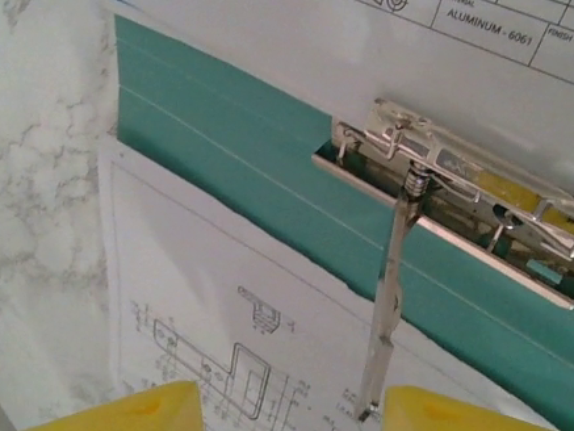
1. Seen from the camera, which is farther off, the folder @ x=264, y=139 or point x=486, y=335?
The folder @ x=264, y=139.
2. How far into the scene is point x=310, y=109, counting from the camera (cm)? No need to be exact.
16 centimeters.
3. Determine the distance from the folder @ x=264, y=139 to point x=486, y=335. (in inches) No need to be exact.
4 inches.
